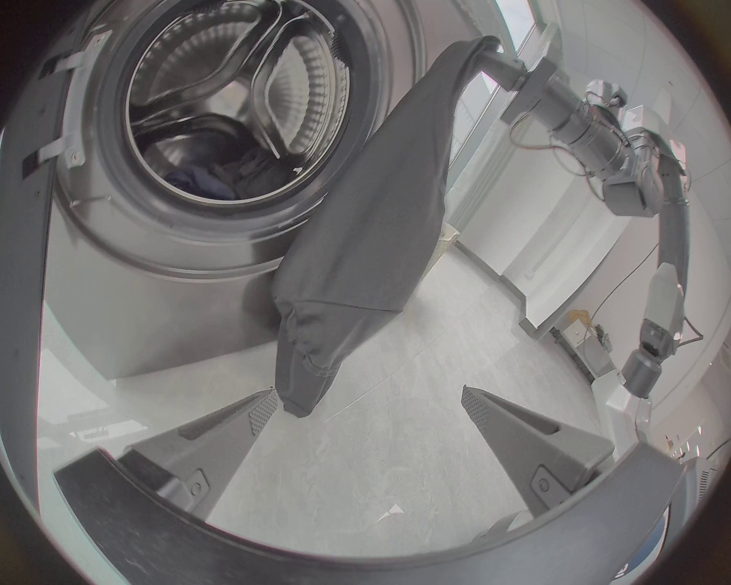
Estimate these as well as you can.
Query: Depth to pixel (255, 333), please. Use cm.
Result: 38.2 centimetres
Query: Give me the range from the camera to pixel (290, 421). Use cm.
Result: 36.1 centimetres
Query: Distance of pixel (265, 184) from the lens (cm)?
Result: 31.5 centimetres
